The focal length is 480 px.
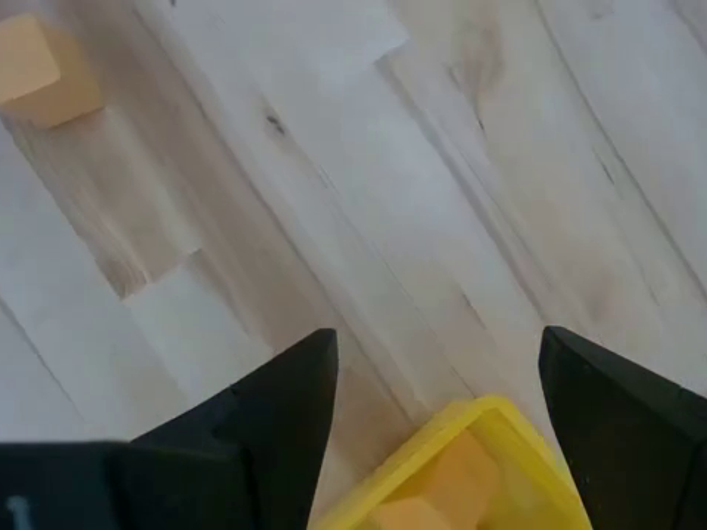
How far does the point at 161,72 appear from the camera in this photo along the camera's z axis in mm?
224

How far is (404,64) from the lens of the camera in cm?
21.6

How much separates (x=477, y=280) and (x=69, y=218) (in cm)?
18.7

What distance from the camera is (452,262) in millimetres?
213

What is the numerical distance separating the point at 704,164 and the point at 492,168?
10.0 centimetres

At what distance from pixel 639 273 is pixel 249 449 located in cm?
20.8

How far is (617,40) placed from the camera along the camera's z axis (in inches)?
8.25

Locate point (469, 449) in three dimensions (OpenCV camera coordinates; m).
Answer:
(0.051, 0.081, 0.204)

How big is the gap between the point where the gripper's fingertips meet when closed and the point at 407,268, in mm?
109

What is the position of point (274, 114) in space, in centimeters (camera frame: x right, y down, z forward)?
(-3.5, -6.8, 22.0)

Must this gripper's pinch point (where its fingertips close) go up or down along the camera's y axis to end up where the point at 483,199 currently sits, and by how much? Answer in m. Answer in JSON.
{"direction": "up", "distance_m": 0.049}

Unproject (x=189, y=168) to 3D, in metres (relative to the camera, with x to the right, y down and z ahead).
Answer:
(-0.074, -0.044, 0.222)

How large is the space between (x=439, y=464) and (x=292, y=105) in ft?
0.561

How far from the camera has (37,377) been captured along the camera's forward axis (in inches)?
8.88

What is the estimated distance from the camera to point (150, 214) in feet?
0.732

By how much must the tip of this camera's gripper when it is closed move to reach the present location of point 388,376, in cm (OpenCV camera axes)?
(-0.5, 3.1, 10.7)

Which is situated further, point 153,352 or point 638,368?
point 153,352

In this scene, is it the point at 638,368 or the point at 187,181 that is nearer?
the point at 638,368

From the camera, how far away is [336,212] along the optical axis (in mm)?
217

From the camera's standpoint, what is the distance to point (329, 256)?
0.713 feet

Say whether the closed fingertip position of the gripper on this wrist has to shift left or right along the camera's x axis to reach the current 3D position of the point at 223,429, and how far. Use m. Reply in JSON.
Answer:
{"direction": "left", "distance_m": 0.038}

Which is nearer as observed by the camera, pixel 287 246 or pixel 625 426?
pixel 625 426

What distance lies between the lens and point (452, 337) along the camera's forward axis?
21.3cm

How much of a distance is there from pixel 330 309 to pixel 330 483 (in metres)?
0.079

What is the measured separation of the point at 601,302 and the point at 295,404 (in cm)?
18.1
